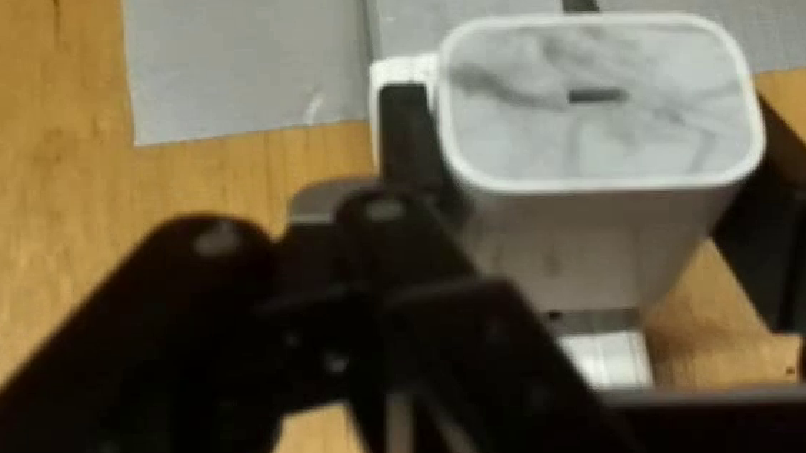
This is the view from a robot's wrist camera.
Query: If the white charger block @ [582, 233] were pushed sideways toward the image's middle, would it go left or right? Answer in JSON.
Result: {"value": "left"}
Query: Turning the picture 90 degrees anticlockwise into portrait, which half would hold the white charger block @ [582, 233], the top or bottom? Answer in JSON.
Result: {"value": "top"}
